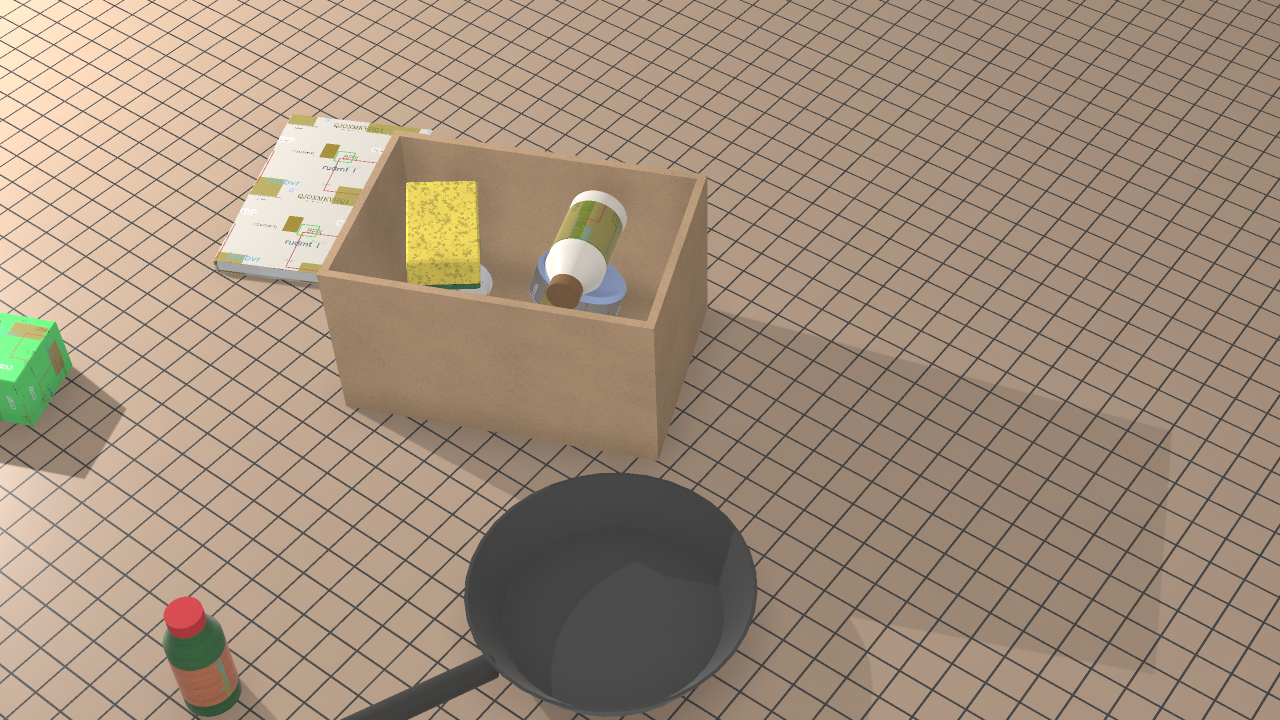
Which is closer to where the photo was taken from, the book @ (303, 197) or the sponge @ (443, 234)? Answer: The sponge
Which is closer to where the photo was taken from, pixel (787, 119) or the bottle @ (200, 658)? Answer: The bottle @ (200, 658)
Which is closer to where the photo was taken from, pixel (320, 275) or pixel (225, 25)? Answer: Pixel (320, 275)
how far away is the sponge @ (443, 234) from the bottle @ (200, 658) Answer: 0.44 meters
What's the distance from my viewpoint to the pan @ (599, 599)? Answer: 1.50 meters
